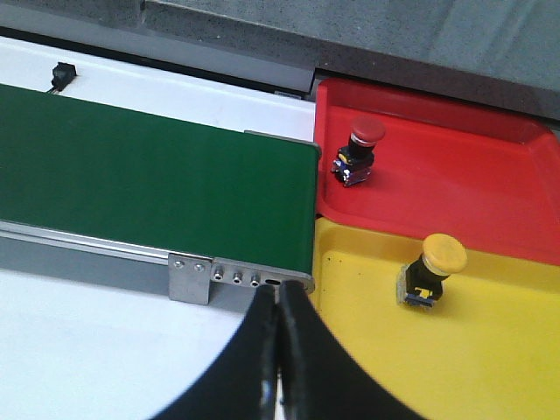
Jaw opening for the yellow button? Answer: 3.5 centimeters
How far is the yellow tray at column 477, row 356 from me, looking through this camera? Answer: 38.3 centimeters
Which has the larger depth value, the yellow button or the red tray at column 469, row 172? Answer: The red tray
